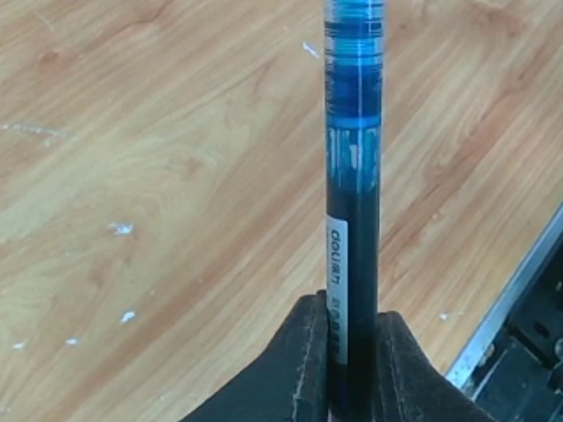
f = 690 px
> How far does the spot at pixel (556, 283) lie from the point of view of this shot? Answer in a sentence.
It's roughly 38.8 centimeters from the lens.
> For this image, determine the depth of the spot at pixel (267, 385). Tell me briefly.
Looks like 9.8 centimeters.
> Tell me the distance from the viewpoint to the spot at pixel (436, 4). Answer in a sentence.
I'd estimate 46.1 centimeters.
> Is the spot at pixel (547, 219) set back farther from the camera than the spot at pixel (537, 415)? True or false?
true
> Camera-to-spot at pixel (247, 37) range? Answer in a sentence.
Its depth is about 40.5 centimeters.
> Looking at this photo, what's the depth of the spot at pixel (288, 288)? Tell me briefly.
Roughly 35.0 centimeters from the viewpoint.
